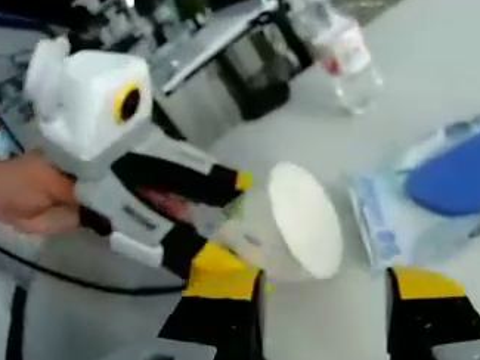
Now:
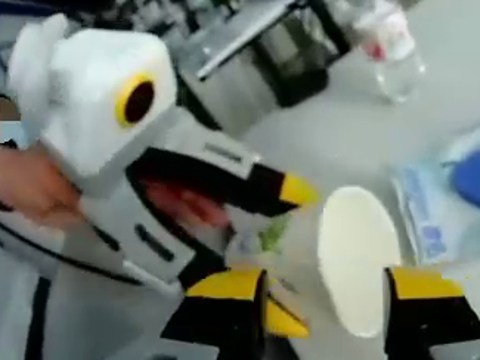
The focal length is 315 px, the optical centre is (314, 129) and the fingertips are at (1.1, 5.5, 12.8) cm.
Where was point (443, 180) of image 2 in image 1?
[398, 187]
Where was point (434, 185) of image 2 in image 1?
[389, 192]
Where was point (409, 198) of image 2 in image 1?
[364, 204]
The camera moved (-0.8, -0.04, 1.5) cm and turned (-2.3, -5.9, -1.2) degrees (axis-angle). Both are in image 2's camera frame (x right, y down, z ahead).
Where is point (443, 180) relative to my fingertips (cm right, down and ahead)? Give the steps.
In image 1: (398, 187)
Lens distortion: too large to triangulate
Estimated depth ≈ 25.2 cm
Right of the camera ≈ 11.1 cm
Down from the camera ≈ 4.4 cm
From the fingertips = (right, down, depth) − fingertips = (11.1, 4.4, 25.2) − (1.1, 5.5, 12.8) = (10.0, -1.1, 12.4) cm
Between the fingers? no
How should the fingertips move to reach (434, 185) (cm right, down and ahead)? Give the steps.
In image 1: (389, 192)
Lens distortion: too large to triangulate
Estimated depth ≈ 25.1 cm
Right of the camera ≈ 10.2 cm
Down from the camera ≈ 4.7 cm
From the fingertips = (right, down, depth) − fingertips = (10.2, 4.7, 25.1) − (1.1, 5.5, 12.8) = (9.1, -0.8, 12.3) cm
Between the fingers? no
